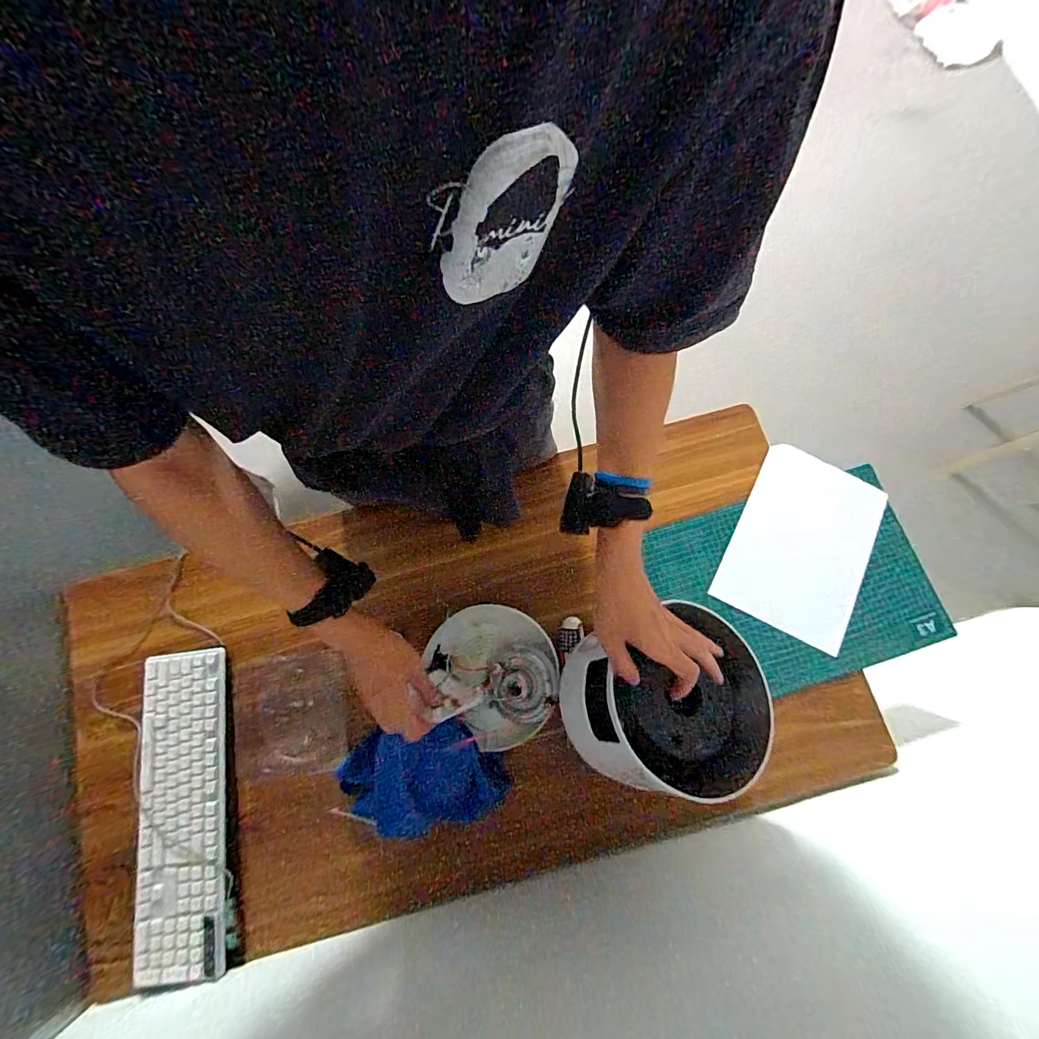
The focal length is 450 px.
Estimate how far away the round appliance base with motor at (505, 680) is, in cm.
65.7
